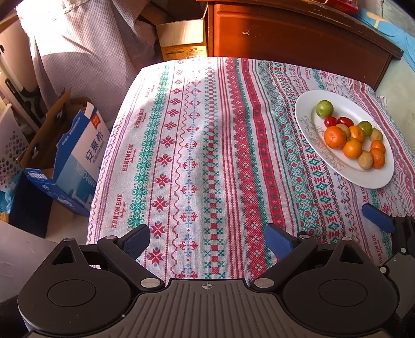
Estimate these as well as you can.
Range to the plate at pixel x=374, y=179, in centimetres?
Close to 20.4 centimetres.
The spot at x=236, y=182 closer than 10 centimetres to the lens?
nope
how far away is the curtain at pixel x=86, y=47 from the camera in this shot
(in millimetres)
It's about 321 millimetres away.
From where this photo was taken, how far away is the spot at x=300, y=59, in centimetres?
It's 32.8 centimetres away.
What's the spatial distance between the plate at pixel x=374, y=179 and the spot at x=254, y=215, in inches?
roughly 7.7 inches
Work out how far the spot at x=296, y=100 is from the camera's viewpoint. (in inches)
Maybe 11.1 inches.
